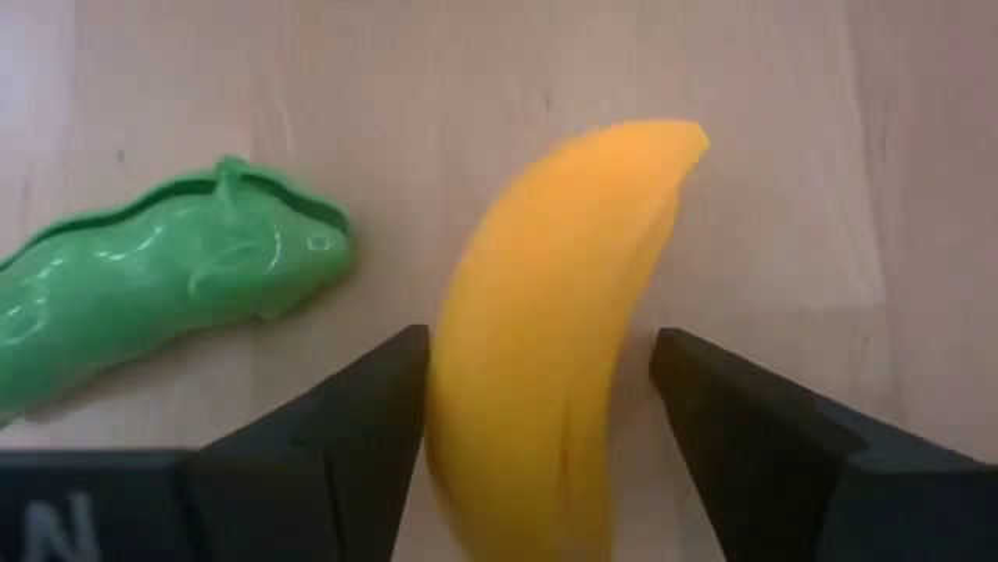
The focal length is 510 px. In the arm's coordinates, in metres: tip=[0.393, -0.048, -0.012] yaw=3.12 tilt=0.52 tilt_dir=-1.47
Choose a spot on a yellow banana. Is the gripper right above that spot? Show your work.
Yellow banana: at (545, 344)
Where the gripper would land: (546, 362)
Error right in the picture: about 0.000 m
Error up in the picture: about 0.004 m
Picture right, in the arm's axes = (cos(yaw), sin(yaw)) = (cos(3.12), sin(3.12)) = (-1.000, 0.022)
Picture up, in the arm's axes = (-sin(yaw), cos(yaw)) = (-0.022, -1.000)
Move = error right * picture right + error up * picture up = 0.000 * (-1.000, 0.022) + 0.004 * (-0.022, -1.000) = (0.000, -0.004) m
Goal = tip + move = (0.393, -0.048) + (0.000, -0.004) = (0.393, -0.052) m
Distance to move = sqrt(0.000^2 + (-0.004)^2) = 0.004 m
Lined up (within 0.02 m)? 0.004 < 0.02, so yes
